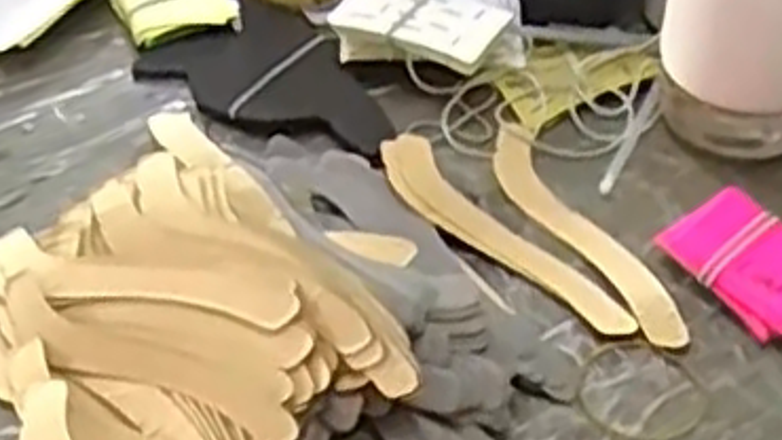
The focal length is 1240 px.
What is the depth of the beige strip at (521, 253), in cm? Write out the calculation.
Opposite edges: (384, 141), (619, 339)
Actual size ~ 13.9 cm
Apparent size = sqrt((619 - 384)**2 + (339 - 141)**2) = 307 px
Distance from the camera = focal length * actual size / apparent size = 1240 * 13.9 / 307 = 56.1 cm
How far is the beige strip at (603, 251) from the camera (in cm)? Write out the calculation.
Opposite edges: (495, 141), (684, 349)
Actual size ~ 12.9 cm
Apparent size = sqrt((684 - 495)**2 + (349 - 141)**2) = 281 px
Distance from the camera = focal length * actual size / apparent size = 1240 * 12.9 / 281 = 56.9 cm
